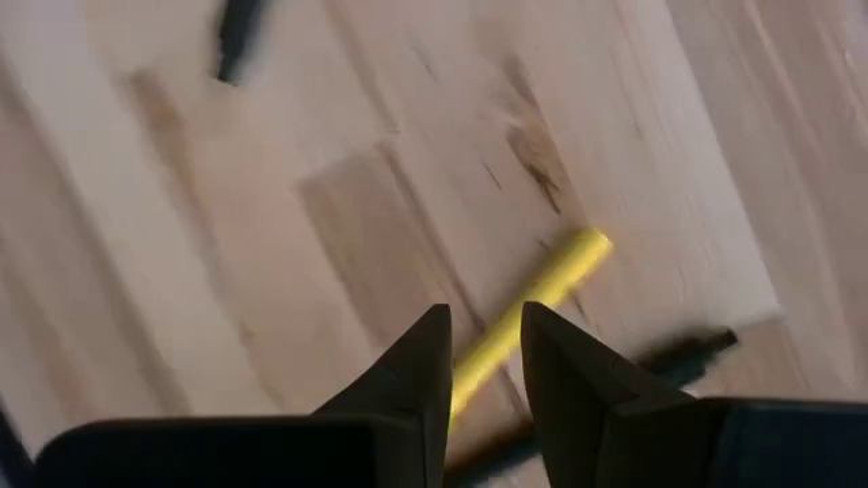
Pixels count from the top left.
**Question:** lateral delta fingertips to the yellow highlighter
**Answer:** 35 millimetres to the right.

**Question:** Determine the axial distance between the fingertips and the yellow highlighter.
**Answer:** 33 millimetres.

